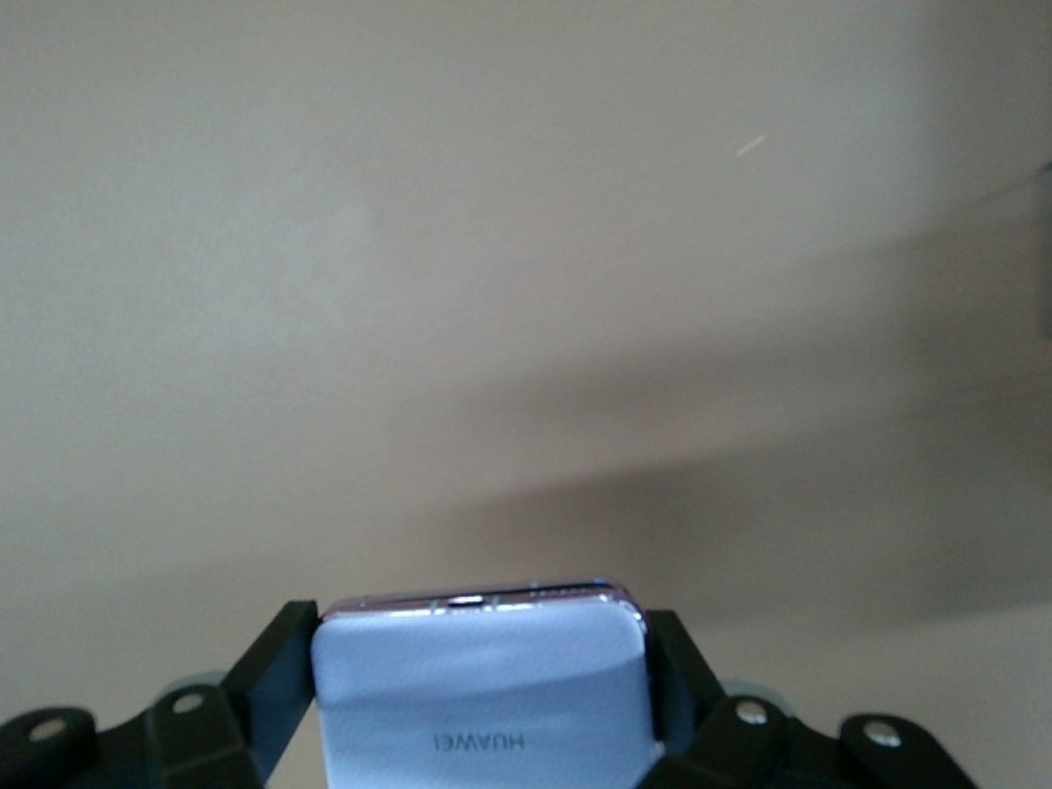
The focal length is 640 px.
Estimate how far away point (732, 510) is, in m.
0.34
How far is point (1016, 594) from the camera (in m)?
0.35
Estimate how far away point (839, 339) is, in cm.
32.7
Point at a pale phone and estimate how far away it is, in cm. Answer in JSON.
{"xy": [513, 686], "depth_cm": 14.0}
